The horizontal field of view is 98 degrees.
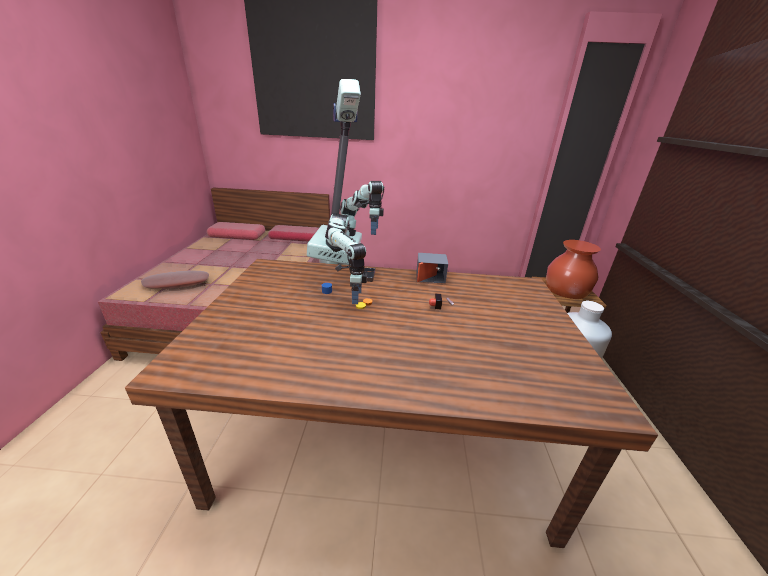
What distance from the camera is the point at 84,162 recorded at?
205.7cm

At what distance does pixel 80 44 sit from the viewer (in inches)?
77.97

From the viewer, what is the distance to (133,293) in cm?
222.5

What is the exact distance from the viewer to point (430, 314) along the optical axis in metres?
1.570

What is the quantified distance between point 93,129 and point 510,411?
2.813 meters

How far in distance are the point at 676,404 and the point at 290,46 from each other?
3.670 metres

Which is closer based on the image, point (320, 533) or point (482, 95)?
point (320, 533)

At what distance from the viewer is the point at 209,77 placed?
2925 millimetres

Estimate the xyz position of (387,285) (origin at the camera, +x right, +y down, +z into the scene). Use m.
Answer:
(0.019, -0.013, 1.806)

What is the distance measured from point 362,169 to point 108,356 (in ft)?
8.186

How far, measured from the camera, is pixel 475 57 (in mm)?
2714

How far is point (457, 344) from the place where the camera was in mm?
1379

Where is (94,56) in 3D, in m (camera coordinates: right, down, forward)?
(-1.787, -1.429, 2.072)

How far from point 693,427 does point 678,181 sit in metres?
1.381

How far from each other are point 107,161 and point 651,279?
11.842 ft

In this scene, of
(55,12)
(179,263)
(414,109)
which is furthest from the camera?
(414,109)

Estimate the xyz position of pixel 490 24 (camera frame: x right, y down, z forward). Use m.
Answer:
(0.827, -2.047, 2.608)

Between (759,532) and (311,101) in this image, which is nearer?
(759,532)

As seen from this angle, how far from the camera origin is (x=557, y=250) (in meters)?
3.362

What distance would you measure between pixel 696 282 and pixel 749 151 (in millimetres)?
656

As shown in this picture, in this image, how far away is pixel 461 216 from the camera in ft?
10.936

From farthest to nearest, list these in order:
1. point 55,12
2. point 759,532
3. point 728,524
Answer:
point 55,12 → point 728,524 → point 759,532

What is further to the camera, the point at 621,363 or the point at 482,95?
the point at 482,95
